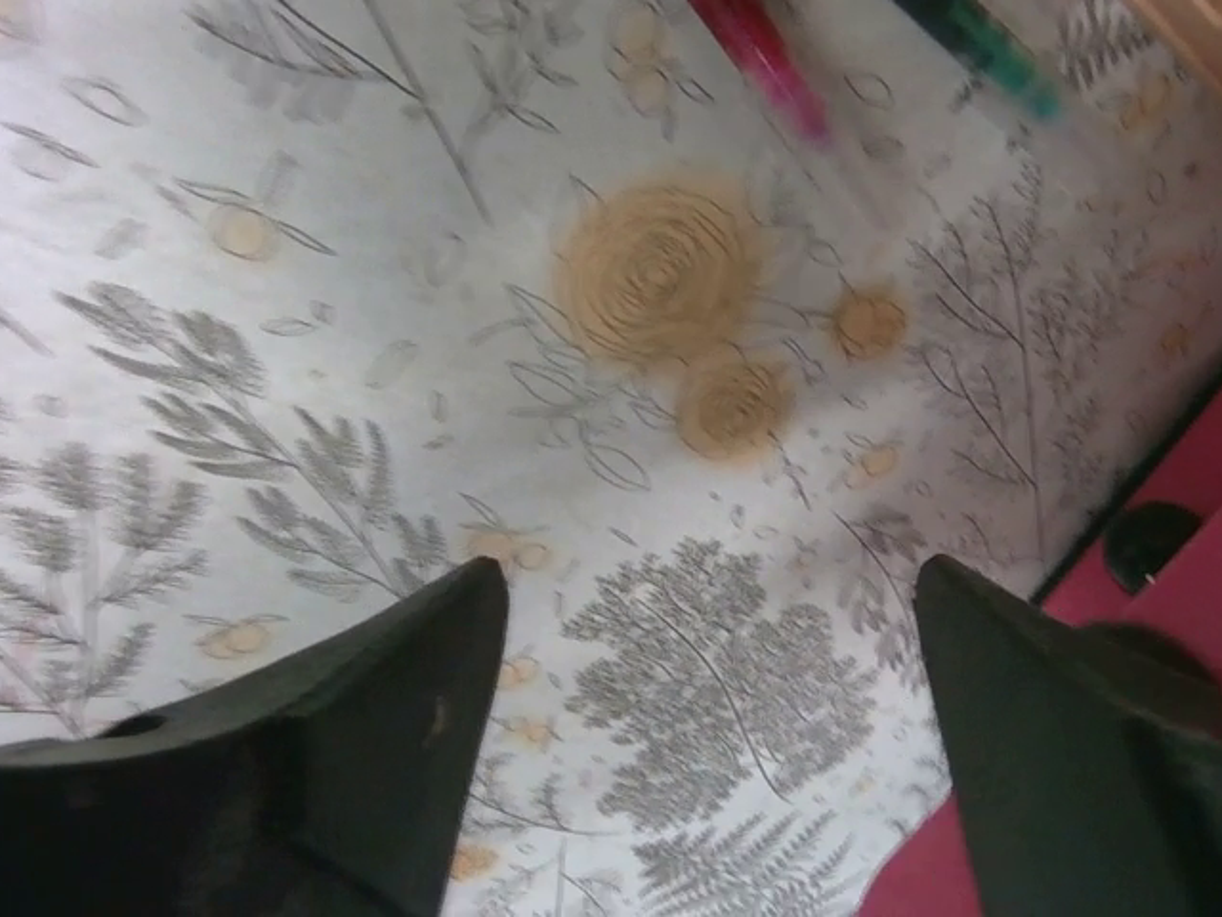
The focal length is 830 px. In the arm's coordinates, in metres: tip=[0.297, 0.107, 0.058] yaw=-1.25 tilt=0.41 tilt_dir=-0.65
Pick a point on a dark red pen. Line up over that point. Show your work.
Dark red pen: at (804, 109)
Where the gripper would land: (630, 409)
Offset right in the picture ≈ 0.038 m
Offset up in the picture ≈ 0.064 m
Picture right, in the arm's axes = (cos(yaw), sin(yaw)) = (cos(-1.25), sin(-1.25)) = (0.315, -0.949)
Picture up, in the arm's axes = (-sin(yaw), cos(yaw)) = (0.949, 0.315)
Move = offset right × picture right + offset up × picture up = 0.038 × (0.315, -0.949) + 0.064 × (0.949, 0.315) = (0.073, -0.016) m
Target = tip + move = (0.297, 0.107) + (0.073, -0.016) = (0.370, 0.091) m
Distance to move = √(0.073² + (-0.016)²) = 0.075 m
Lined up to begin with (within 0.02 m)? 0.075 ≥ 0.02, so no
